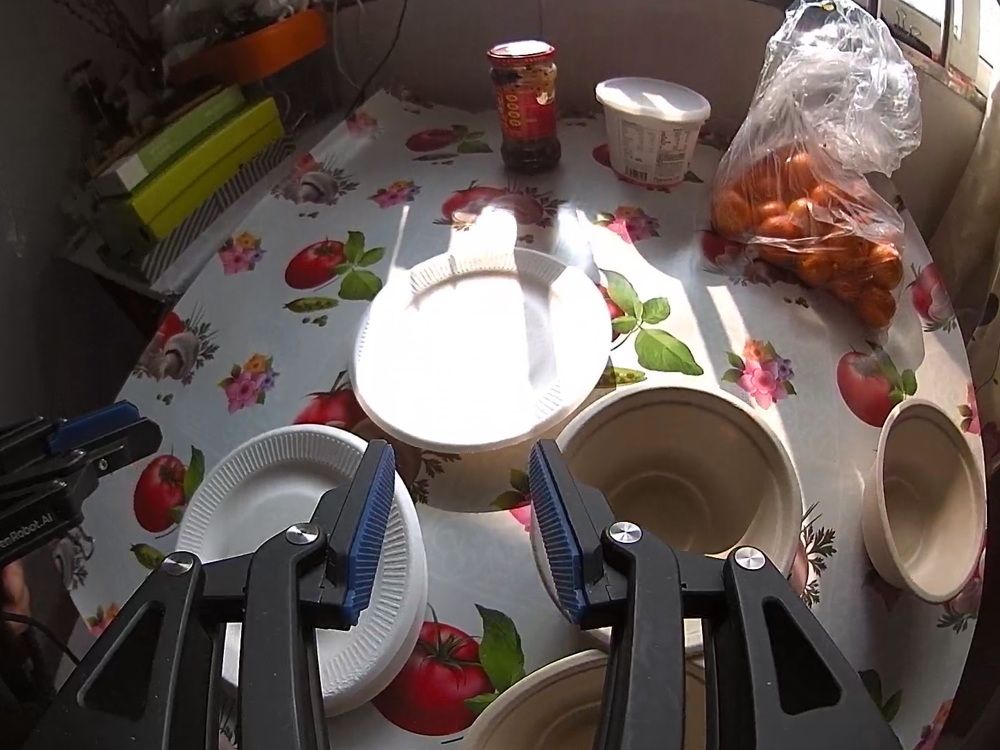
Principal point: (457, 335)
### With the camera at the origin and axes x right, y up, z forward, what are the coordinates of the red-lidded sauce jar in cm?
(6.0, 25.2, 33.4)

